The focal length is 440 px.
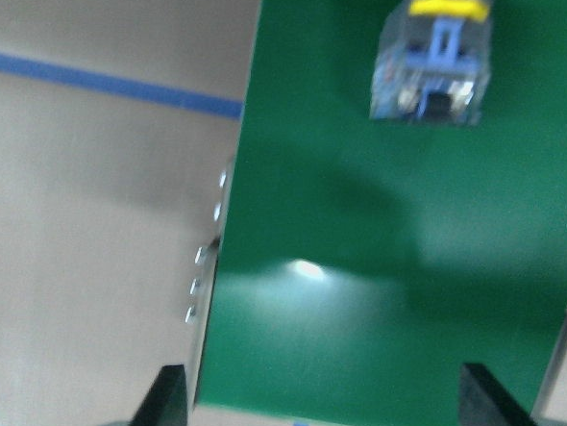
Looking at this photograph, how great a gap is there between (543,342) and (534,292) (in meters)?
0.02

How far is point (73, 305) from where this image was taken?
26.9 centimetres

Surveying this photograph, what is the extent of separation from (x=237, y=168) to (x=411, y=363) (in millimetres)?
114

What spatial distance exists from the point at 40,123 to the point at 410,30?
0.666ft

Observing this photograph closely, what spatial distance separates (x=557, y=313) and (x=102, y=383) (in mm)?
254

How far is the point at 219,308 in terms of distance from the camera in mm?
192

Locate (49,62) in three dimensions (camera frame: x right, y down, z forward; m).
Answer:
(-0.127, -0.081, 0.242)

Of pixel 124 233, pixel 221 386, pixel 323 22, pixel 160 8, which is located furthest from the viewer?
pixel 124 233

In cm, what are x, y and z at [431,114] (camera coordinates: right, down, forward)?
(5.3, -3.6, 16.0)

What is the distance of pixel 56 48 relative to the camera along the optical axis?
0.790 ft

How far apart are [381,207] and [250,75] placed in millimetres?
75

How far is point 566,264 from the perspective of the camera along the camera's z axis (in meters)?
0.18

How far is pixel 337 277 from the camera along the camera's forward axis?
189 mm

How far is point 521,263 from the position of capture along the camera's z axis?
0.609 feet

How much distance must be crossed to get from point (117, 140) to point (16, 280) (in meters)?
0.10

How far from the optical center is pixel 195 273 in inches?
10.38

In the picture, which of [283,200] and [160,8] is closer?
[283,200]

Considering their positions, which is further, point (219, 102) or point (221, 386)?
point (219, 102)

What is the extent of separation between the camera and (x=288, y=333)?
0.636 feet

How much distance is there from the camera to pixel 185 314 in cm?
26.9

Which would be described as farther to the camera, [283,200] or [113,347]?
[113,347]

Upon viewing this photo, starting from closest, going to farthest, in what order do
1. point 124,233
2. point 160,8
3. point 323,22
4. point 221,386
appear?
point 323,22 → point 221,386 → point 160,8 → point 124,233

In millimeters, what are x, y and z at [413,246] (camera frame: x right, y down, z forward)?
(55, 14, 185)
